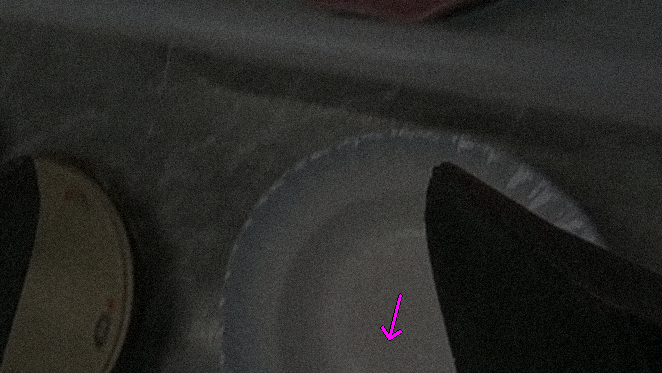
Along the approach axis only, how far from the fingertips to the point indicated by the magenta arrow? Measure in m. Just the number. 0.049
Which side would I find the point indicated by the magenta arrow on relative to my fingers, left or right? right
